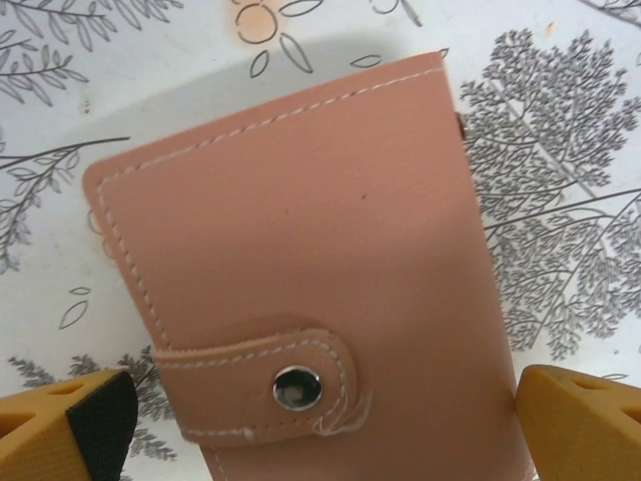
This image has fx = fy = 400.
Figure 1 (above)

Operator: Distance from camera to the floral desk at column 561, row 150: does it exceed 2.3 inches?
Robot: yes
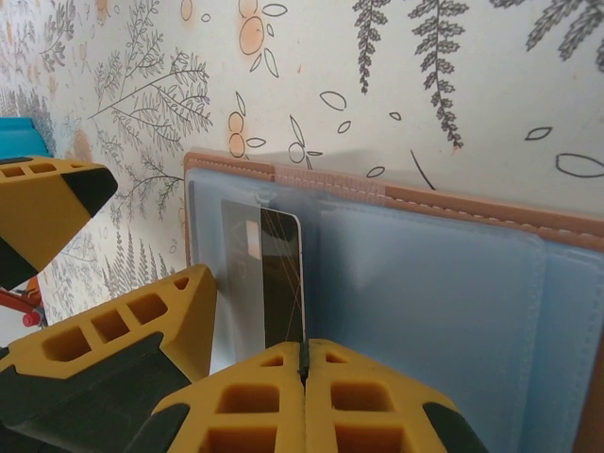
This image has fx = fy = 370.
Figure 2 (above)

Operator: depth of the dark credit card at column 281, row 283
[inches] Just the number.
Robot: 4.4
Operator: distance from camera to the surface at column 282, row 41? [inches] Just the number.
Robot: 4.4
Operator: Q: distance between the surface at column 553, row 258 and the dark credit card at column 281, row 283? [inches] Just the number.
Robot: 2.7
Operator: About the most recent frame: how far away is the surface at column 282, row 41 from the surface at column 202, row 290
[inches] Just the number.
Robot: 3.4
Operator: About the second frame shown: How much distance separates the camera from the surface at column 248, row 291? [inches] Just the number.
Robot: 5.1
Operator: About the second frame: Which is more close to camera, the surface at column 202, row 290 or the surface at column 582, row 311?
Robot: surface at column 582, row 311
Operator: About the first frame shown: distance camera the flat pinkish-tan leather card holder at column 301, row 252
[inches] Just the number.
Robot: 2.9
